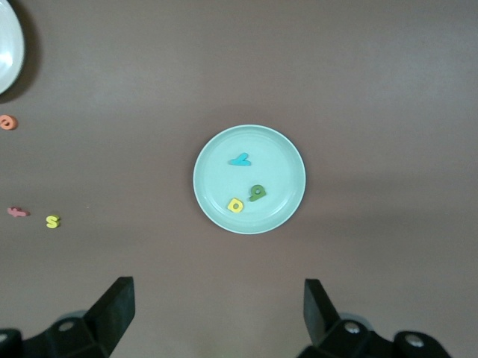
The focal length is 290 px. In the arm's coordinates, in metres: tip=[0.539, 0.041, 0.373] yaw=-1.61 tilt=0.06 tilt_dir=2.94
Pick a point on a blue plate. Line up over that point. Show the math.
Blue plate: at (249, 171)
Where the gripper would land: (234, 176)
Error right in the picture ≈ 0.028 m
Error up in the picture ≈ 0.010 m
Picture right, in the arm's axes = (cos(yaw), sin(yaw)) = (cos(-1.61), sin(-1.61)) = (-0.039, -0.999)
Picture up, in the arm's axes = (-sin(yaw), cos(yaw)) = (0.999, -0.039)
Move = error right × picture right + error up × picture up = 0.028 × (-0.039, -0.999) + 0.010 × (0.999, -0.039) = (0.009, -0.028) m
Goal = tip + move = (0.539, 0.041) + (0.009, -0.028) = (0.548, 0.013) m
Distance to move = √(0.009² + (-0.028)²) = 0.029 m
Lined up before the move (within 0.02 m)? 0.029 ≥ 0.02, so no
